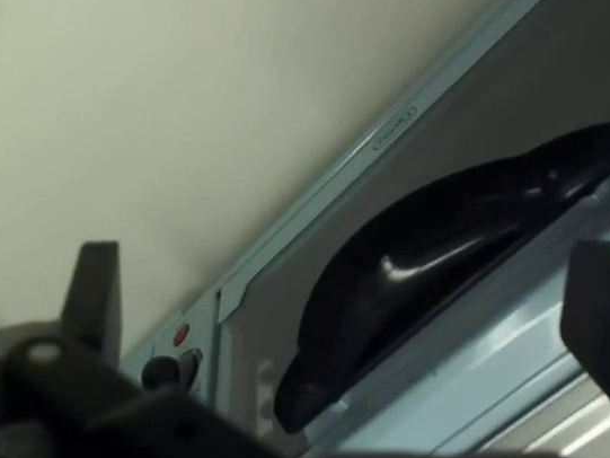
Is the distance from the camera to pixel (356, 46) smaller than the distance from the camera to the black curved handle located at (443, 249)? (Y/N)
N
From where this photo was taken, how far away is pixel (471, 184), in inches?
Roughly 9.6 in
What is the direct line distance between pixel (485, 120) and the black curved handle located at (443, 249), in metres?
Roughly 0.093 m
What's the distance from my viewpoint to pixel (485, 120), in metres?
Roughly 0.322 m
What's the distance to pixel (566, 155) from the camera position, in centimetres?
Roughly 23.5 cm
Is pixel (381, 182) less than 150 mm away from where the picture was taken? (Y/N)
N
